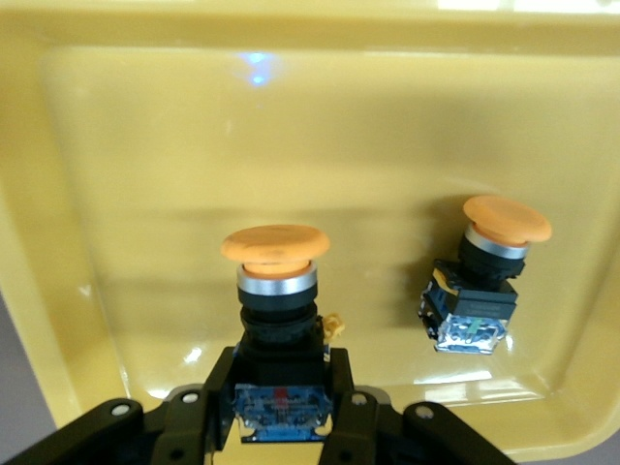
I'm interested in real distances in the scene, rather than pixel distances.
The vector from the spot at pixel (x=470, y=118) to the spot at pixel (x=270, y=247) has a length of 0.113 metres.
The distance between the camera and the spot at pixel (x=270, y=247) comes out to 0.139 metres.
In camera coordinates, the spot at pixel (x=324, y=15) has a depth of 0.127 metres.
